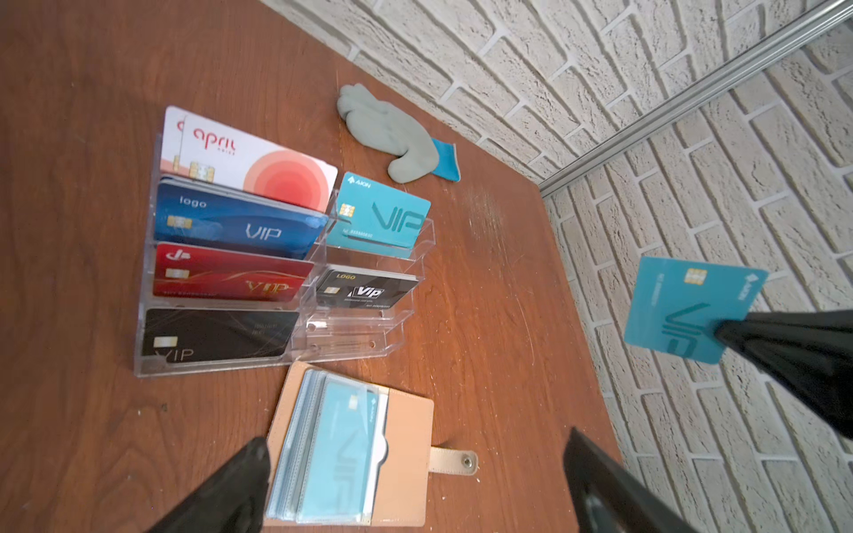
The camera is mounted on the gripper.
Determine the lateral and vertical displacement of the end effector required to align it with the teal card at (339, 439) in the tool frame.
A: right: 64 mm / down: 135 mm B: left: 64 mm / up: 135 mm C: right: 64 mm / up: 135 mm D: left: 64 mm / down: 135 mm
D
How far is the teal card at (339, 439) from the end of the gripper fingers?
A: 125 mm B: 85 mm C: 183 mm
C
